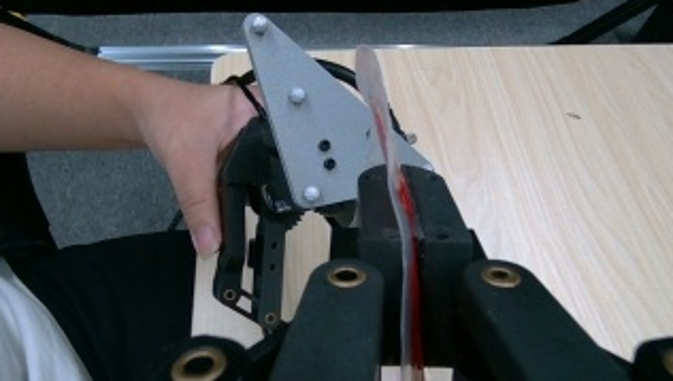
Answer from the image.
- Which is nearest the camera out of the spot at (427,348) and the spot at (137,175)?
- The spot at (427,348)
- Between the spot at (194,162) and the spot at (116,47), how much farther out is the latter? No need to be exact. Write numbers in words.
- One hundred eight centimetres
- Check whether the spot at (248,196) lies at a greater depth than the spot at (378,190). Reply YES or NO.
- YES
